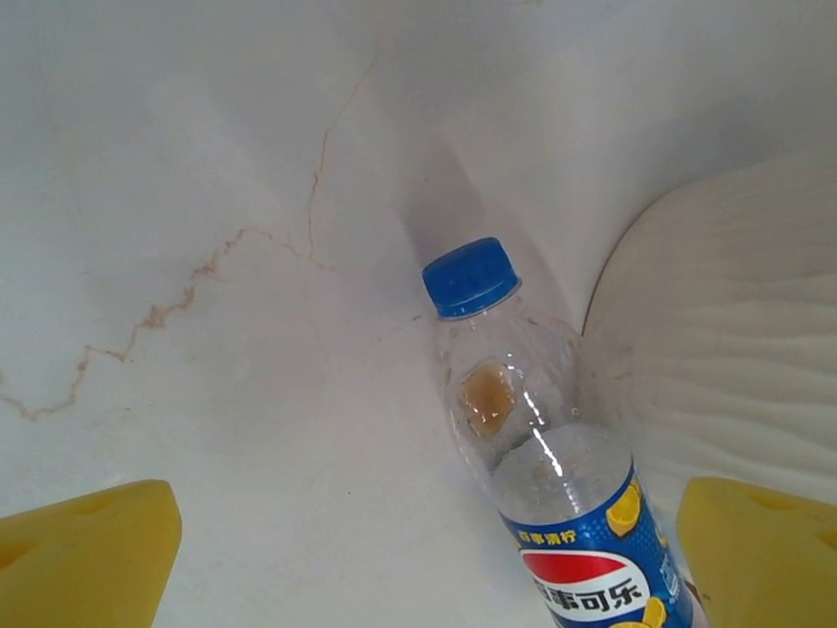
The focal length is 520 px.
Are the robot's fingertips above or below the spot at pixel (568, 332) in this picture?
below

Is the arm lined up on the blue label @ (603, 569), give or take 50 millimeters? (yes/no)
no

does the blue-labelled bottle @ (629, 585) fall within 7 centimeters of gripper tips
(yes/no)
no

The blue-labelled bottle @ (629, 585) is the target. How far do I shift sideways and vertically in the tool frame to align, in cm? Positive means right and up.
(7.3, -9.5)

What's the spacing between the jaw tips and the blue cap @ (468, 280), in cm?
9.2

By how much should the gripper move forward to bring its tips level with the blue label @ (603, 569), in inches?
2.1

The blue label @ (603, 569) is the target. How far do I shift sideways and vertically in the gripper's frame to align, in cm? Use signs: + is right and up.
(6.3, -8.7)

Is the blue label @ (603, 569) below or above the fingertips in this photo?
below

